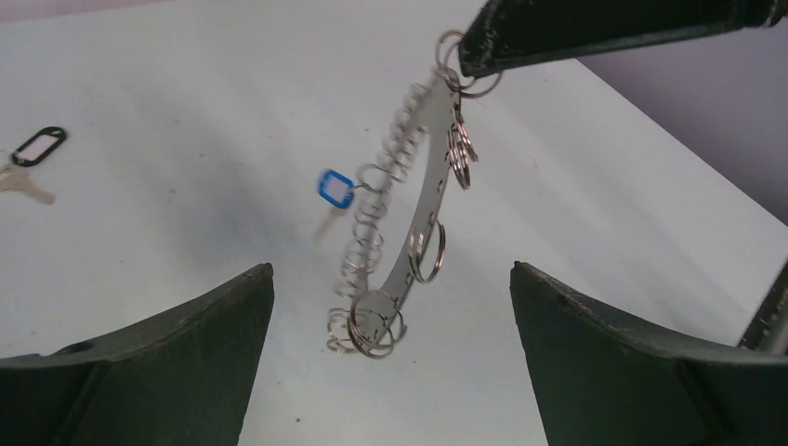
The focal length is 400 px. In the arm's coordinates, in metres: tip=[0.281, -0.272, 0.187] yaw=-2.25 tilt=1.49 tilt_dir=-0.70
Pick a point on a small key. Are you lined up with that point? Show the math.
Small key: at (15, 181)
Going straight down, the gripper lands at: (340, 387)
Error right in the picture ≈ -0.273 m
Error up in the picture ≈ 0.143 m
Picture right, in the arm's axes = (cos(yaw), sin(yaw)) = (cos(-2.25), sin(-2.25)) = (-0.628, -0.778)
Picture up, in the arm's axes = (-sin(yaw), cos(yaw)) = (0.778, -0.628)
Move = error right × picture right + error up × picture up = -0.273 × (-0.628, -0.778) + 0.143 × (0.778, -0.628) = (0.283, 0.123) m
Target = tip + move = (0.281, -0.272) + (0.283, 0.123) = (0.564, -0.149) m
Length of the move = √(0.283² + 0.123²) = 0.309 m
Lined up (within 0.02 m)? 0.309 ≥ 0.02, so no
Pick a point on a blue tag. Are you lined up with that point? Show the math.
Blue tag: at (334, 185)
Going straight down, the gripper lands at: (340, 387)
Error right in the picture ≈ -0.019 m
Error up in the picture ≈ 0.186 m
Picture right, in the arm's axes = (cos(yaw), sin(yaw)) = (cos(-2.25), sin(-2.25)) = (-0.628, -0.778)
Picture up, in the arm's axes = (-sin(yaw), cos(yaw)) = (0.778, -0.628)
Move = error right × picture right + error up × picture up = -0.019 × (-0.628, -0.778) + 0.186 × (0.778, -0.628) = (0.157, -0.102) m
Target = tip + move = (0.281, -0.272) + (0.157, -0.102) = (0.438, -0.374) m
Length of the move = √(0.157² + (-0.102)²) = 0.187 m
Lined up (within 0.02 m)? 0.187 ≥ 0.02, so no
